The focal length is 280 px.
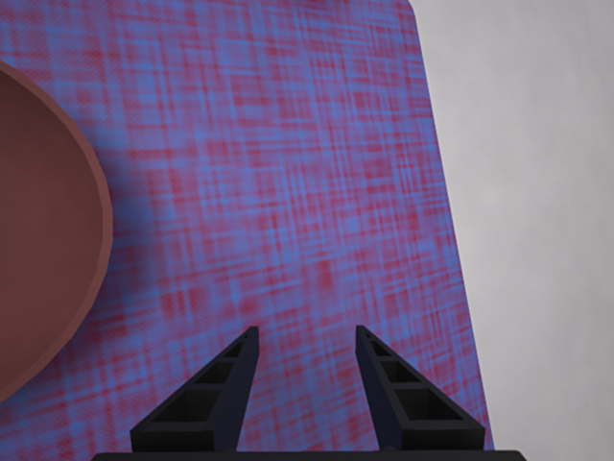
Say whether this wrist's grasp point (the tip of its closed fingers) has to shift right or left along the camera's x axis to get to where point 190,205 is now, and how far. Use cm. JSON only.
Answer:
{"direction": "left", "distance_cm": 5.8}

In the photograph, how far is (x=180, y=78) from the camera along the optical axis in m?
0.142

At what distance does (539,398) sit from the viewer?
0.722 ft

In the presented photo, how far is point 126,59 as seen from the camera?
0.134 meters

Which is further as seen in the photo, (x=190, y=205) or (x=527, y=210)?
(x=527, y=210)

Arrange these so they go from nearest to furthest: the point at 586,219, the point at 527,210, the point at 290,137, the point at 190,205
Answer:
the point at 190,205 → the point at 290,137 → the point at 527,210 → the point at 586,219

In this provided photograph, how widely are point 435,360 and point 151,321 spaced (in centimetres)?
17.3

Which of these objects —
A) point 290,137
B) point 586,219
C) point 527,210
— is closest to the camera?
point 290,137

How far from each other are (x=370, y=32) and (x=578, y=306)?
0.290 meters

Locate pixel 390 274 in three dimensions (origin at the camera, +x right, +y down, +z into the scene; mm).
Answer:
(54, 28, 178)

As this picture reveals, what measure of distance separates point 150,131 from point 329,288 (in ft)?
0.407

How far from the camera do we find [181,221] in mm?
137

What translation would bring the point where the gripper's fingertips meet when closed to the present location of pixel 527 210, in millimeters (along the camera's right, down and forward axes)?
(184, -65, 108)

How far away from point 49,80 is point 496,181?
0.931 feet

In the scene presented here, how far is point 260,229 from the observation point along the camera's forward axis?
150mm

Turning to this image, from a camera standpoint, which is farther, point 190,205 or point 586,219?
point 586,219

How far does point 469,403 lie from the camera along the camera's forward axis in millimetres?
193

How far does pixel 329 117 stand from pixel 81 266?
0.146 m

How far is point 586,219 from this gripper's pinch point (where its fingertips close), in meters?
0.304

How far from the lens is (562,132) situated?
26.1 centimetres

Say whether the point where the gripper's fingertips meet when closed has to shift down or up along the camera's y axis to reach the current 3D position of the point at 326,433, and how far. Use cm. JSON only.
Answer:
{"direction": "down", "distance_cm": 6.3}

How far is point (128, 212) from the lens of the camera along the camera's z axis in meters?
0.129

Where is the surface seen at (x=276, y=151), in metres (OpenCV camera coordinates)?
(-0.017, -0.045, 0.157)

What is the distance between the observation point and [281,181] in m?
0.157

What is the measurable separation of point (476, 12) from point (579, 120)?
15.3 cm

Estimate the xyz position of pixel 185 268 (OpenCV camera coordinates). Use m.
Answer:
(-0.059, 0.018, 0.136)

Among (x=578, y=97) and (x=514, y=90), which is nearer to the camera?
(x=514, y=90)
